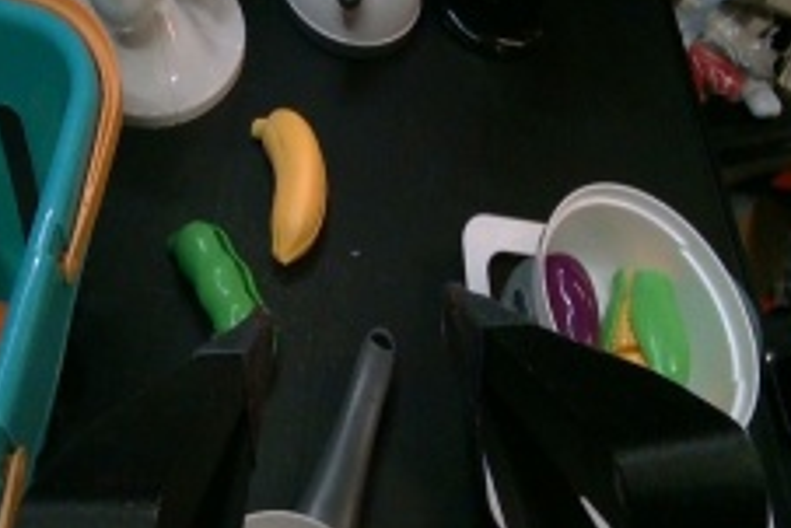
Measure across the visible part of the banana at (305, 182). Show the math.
Physical size ≈ 3.0 cm
Opposite edges: (274, 188), (325, 179)
Apparent size = sqrt((325 - 274)^2 + (188 - 179)^2) = 52 px
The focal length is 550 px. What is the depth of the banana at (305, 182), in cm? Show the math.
Distance from the camera = focal length * physical size / apparent size = 550 * 3.0 / 52 = 31.7 cm
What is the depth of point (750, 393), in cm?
25.7
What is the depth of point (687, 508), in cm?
7.2
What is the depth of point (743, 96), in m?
0.937
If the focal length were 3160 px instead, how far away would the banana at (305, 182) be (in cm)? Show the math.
Distance from the camera = focal length * physical size / apparent size = 3160 * 3.0 / 52 = 182.3 cm
